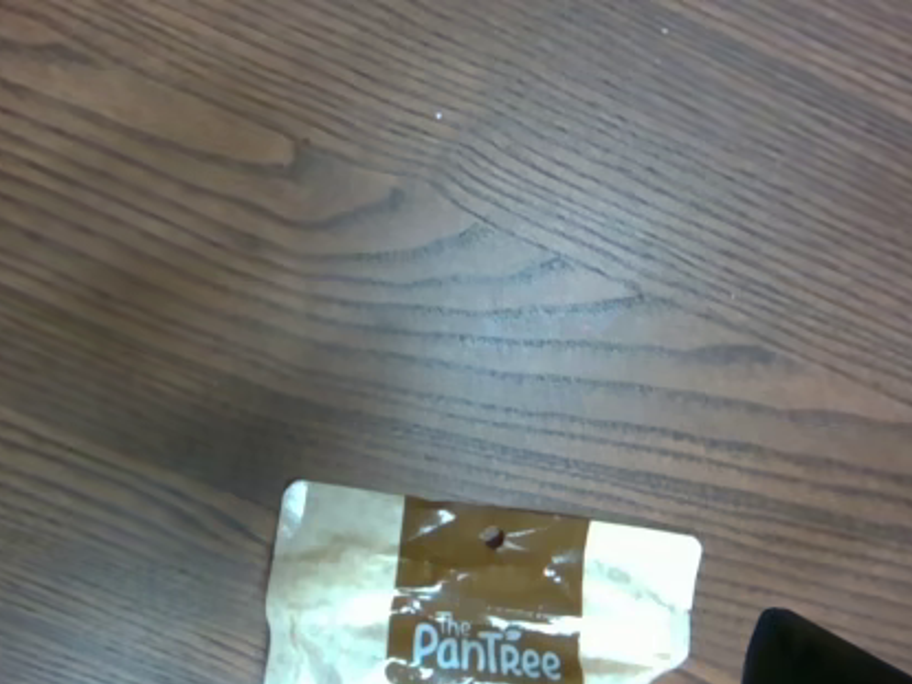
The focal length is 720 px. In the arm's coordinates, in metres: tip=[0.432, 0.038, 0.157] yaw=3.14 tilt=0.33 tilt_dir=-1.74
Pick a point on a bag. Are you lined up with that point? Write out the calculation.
Bag: pixel (482, 625)
Spot straight below the gripper: (326, 435)
Gap right in the picture: about 0.059 m
Gap up in the picture: about -0.073 m
Picture right, in the arm's axes = (cos(yaw), sin(yaw)) = (cos(3.14), sin(3.14)) = (-1.000, 0.002)
Picture up, in the arm's axes = (-sin(yaw), cos(yaw)) = (-0.002, -1.000)
Move = gap right * picture right + gap up * picture up = 0.059 * (-1.000, 0.002) + (-0.073) * (-0.002, -1.000) = (-0.059, 0.073) m
New position = tip + move = (0.432, 0.038) + (-0.059, 0.073) = (0.373, 0.111) m
Length of the move = sqrt((-0.059)^2 + 0.073^2) = 0.094 m
Lined up (within 0.02 m)? 0.094 >= 0.02, so no
